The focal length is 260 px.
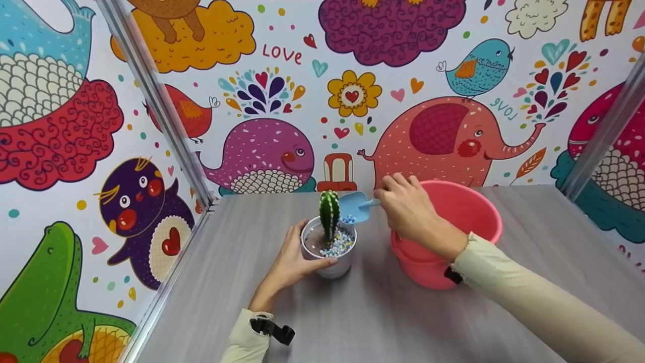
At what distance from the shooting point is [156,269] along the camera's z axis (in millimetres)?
720

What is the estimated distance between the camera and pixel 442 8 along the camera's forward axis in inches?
22.54

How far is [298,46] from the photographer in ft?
2.089

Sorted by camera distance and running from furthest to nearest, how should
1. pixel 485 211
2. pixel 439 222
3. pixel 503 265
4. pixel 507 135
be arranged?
pixel 507 135, pixel 485 211, pixel 439 222, pixel 503 265

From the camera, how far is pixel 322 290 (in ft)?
2.072

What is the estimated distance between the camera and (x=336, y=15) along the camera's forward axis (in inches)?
23.29

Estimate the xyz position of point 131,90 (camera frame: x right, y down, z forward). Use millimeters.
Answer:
(-476, -214, 654)

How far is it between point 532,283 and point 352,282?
0.371m

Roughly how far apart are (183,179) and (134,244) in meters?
0.254

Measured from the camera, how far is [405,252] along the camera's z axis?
1.905 ft

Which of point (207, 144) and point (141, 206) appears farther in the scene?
point (207, 144)

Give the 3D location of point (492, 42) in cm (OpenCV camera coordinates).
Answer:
(39.4, -31.2, 60.9)

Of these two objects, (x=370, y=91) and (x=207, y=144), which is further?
(x=207, y=144)

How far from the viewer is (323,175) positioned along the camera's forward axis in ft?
2.858

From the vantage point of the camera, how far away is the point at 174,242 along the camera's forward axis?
799mm

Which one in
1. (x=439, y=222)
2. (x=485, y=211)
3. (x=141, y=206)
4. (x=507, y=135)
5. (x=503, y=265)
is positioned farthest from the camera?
(x=507, y=135)

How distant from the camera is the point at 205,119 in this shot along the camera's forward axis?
0.769 metres

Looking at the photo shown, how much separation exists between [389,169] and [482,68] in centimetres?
35.8

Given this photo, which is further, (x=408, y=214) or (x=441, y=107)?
(x=441, y=107)

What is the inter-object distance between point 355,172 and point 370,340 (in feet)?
1.549

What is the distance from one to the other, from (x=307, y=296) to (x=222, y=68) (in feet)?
1.991

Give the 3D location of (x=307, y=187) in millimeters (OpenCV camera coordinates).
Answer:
(-55, 37, 907)

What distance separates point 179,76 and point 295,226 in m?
0.505
